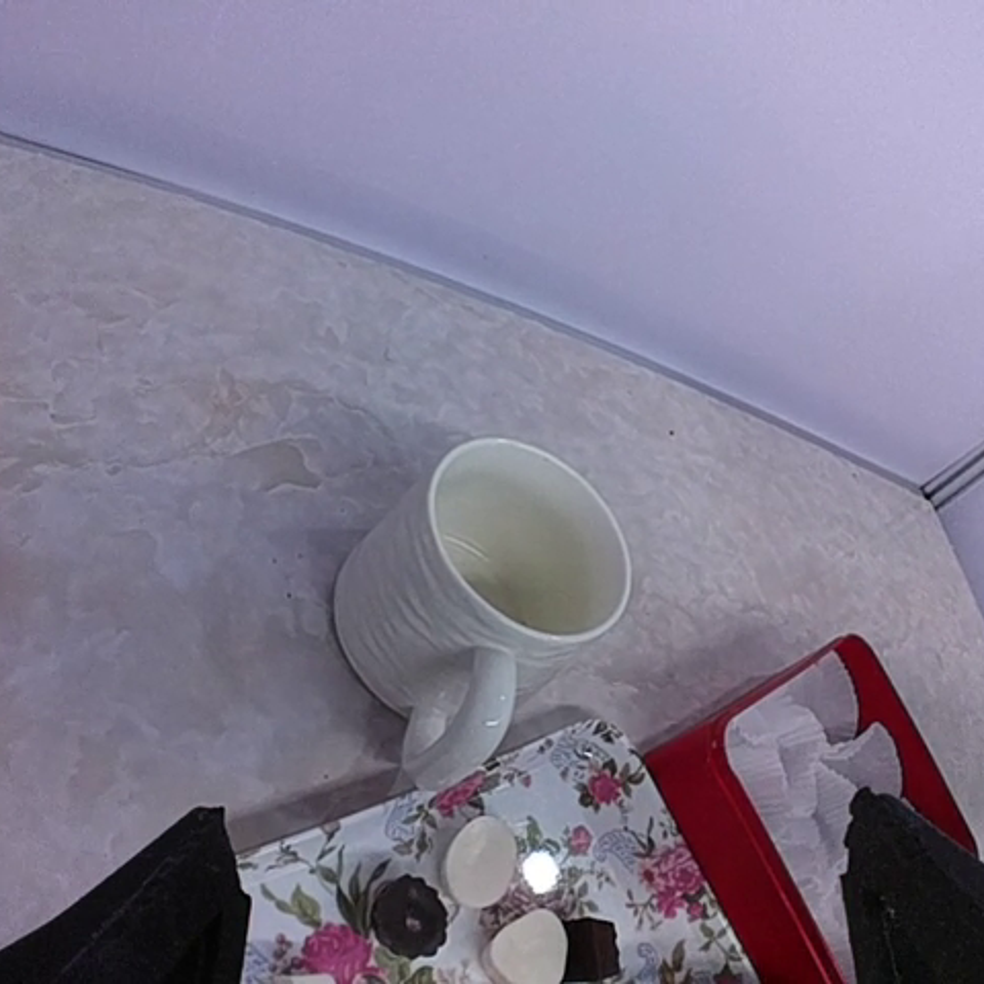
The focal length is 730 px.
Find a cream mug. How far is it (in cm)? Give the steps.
Location: (497, 568)
Edges: (378, 695), (589, 484)
Apparent span = √((589 − 378)² + (695 − 484)²) = 298 px
Actual span ≈ 12.2 cm
Depth = focal length × actual span ÷ apparent span = 730 × 12.2 ÷ 298 = 29.9 cm
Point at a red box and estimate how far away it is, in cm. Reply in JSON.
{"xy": [724, 831], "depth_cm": 29.0}
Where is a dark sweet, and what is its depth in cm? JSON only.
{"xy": [411, 917], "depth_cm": 21.8}
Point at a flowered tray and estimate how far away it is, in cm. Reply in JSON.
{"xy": [579, 800], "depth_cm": 30.6}
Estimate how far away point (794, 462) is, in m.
0.641
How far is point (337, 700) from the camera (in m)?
0.276
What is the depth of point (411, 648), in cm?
25.8
